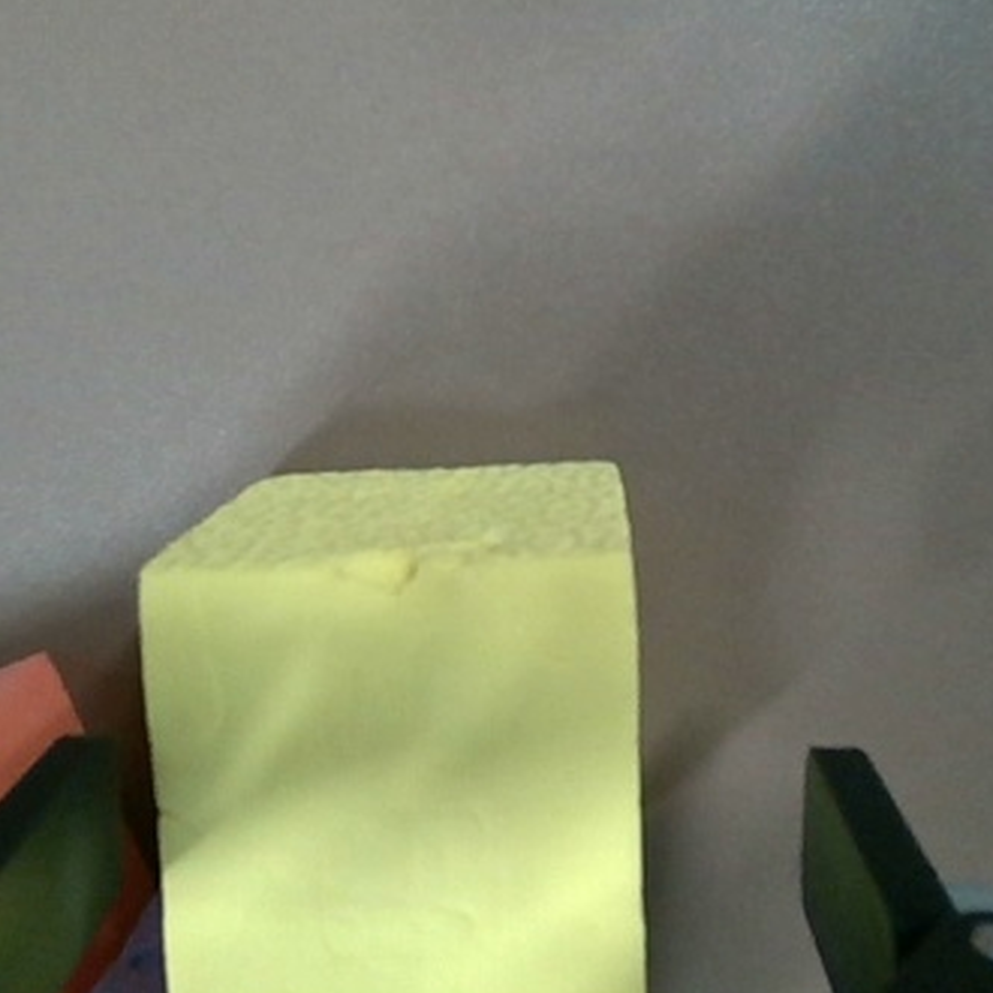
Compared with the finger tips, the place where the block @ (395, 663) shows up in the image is higher.
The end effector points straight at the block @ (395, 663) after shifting 0.006 m to the left and 0.030 m up.
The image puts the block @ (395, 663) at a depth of 0.136 m.
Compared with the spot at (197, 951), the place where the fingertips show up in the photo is higher.
